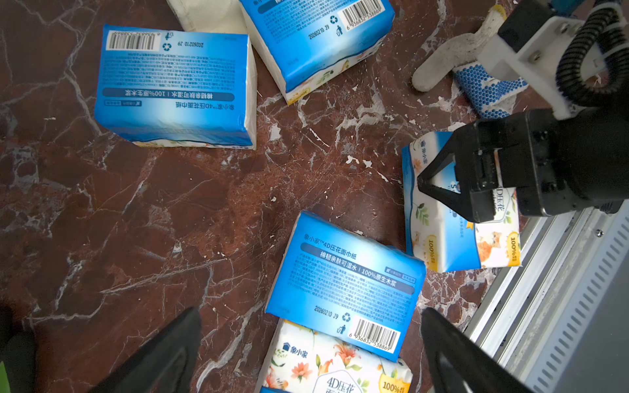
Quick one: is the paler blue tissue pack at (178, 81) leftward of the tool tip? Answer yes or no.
yes

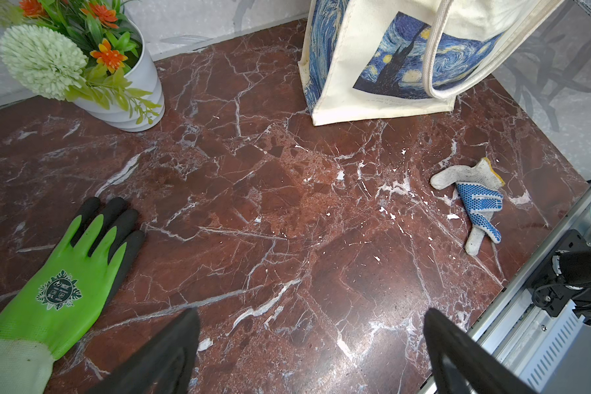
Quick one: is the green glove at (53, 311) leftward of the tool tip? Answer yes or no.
yes

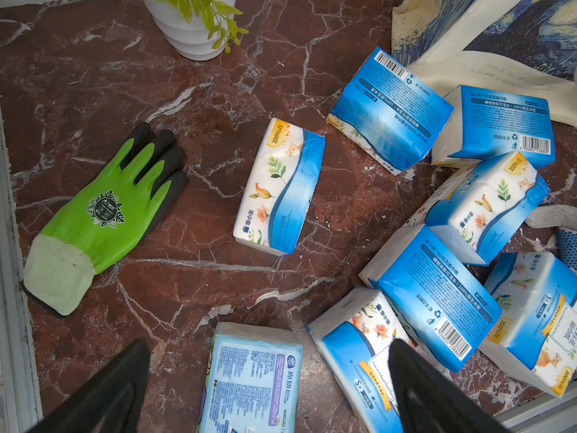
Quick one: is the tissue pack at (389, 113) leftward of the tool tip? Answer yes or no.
no

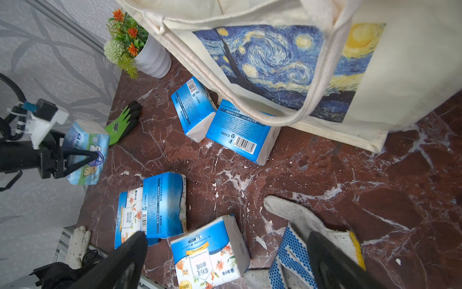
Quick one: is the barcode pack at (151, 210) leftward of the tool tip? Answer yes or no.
yes

